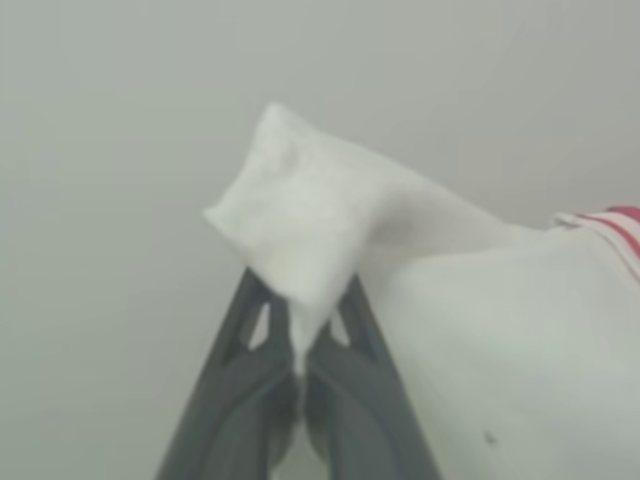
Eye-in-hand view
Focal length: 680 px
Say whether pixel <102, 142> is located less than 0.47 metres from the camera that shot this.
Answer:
Yep.
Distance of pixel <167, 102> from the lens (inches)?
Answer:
13.3 inches.
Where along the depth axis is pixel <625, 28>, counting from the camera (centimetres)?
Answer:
33.9 centimetres.
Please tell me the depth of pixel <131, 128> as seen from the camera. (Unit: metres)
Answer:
0.342 metres.
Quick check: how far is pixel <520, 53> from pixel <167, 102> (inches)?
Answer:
7.2 inches.
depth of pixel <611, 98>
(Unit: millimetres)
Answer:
354 millimetres.
